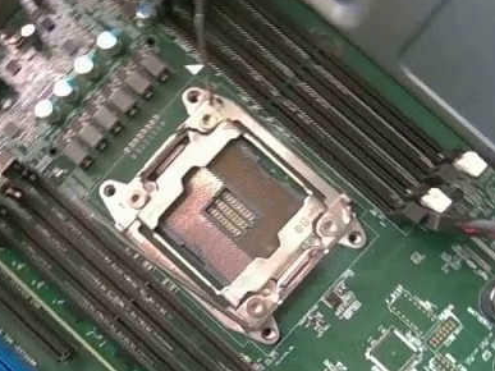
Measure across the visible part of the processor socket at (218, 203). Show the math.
True size ~ 8.3 cm
Edge pixels: (158, 152), (304, 276)
Size in the image = sqrt((304 - 158)**2 + (276 - 152)**2) = 192 px
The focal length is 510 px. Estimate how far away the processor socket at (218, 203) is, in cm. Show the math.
Distance from the camera = focal length * true size / size in the image = 510 * 8.3 / 192 = 22.0 cm
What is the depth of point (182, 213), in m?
0.222
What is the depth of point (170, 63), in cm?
22.6
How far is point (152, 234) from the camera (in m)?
0.220
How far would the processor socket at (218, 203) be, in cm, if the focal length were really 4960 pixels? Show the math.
Distance from the camera = focal length * true size / size in the image = 4960 * 8.3 / 192 = 214.4 cm
